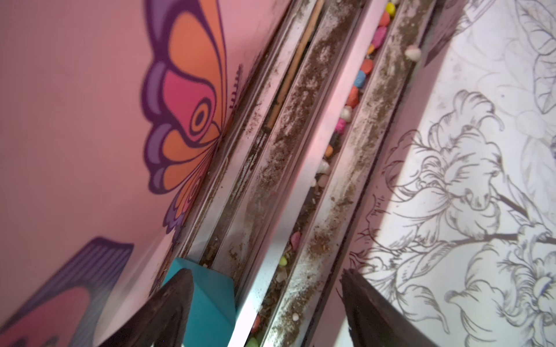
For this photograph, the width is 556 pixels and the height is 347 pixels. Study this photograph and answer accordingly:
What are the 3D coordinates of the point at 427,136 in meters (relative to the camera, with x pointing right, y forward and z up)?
(0.085, 0.104, 0.017)

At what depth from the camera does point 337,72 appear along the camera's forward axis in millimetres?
117

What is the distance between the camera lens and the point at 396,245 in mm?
99

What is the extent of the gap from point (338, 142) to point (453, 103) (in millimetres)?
65

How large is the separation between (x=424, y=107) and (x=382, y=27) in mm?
53

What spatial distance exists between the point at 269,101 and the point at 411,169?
0.089 metres

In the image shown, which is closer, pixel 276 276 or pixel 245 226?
pixel 276 276

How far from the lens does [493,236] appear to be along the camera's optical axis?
0.109 metres

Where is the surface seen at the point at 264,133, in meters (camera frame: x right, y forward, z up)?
(-0.003, 0.128, 0.022)

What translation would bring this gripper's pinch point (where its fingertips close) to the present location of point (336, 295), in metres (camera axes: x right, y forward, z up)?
(0.034, 0.003, -0.009)

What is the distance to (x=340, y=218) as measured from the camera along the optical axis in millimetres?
103

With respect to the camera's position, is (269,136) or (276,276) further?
(269,136)

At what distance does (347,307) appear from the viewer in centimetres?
9.2

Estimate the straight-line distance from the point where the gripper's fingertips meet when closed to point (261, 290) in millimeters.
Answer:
11

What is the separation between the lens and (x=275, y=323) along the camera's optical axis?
0.100 meters

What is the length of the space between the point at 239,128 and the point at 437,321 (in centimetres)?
14.8

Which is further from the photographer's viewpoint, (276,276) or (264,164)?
(264,164)

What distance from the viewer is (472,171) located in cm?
10.8

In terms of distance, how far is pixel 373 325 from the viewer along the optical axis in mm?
72

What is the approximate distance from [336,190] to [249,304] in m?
0.072

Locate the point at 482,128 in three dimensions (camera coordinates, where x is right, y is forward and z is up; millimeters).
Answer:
(120, 110, 22)

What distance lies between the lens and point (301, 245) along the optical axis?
104 mm

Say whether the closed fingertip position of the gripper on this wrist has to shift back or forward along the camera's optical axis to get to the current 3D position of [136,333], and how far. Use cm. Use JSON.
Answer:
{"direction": "back", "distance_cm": 3.7}

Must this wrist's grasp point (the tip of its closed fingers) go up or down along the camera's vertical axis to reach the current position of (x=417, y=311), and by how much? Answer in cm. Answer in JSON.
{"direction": "down", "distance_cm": 1.8}

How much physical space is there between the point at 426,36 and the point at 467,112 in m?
0.047
